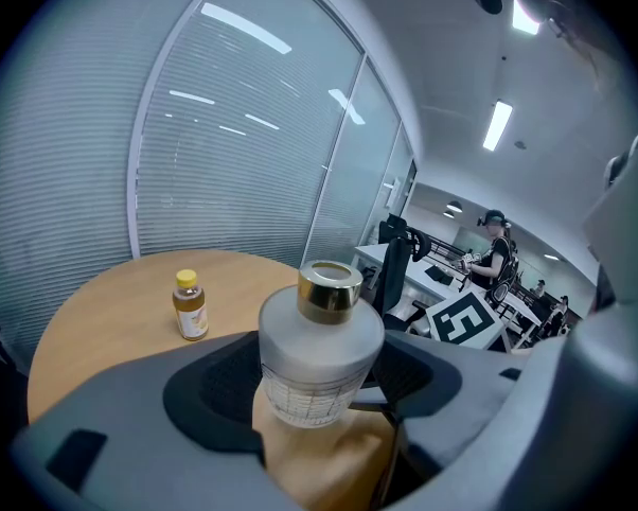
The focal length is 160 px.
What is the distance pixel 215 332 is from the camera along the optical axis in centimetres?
34.6

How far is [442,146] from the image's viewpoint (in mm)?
2685

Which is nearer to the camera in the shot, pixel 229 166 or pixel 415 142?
pixel 229 166

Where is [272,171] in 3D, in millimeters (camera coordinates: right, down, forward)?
(-254, -467, 808)

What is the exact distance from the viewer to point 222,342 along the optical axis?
62mm

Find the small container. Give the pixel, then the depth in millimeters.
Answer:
(319, 349), 59 millimeters

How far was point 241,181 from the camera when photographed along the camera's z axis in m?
0.708

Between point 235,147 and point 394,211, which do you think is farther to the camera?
point 394,211

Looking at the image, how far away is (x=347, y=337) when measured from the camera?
0.209 ft

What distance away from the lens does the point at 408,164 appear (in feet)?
8.320

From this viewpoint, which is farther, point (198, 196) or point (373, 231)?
point (373, 231)

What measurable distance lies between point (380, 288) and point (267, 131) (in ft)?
3.160

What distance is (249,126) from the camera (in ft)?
1.949

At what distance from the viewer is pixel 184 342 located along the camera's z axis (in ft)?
0.927

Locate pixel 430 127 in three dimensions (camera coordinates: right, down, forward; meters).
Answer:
(2.296, -2.625, 2.367)

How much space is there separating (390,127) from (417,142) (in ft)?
4.477

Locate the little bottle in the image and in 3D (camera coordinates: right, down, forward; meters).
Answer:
(190, 306), at (-0.260, 0.104, 0.265)

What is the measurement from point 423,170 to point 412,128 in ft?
5.061

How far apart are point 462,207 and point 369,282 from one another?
319.1 cm

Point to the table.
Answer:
[98, 323]
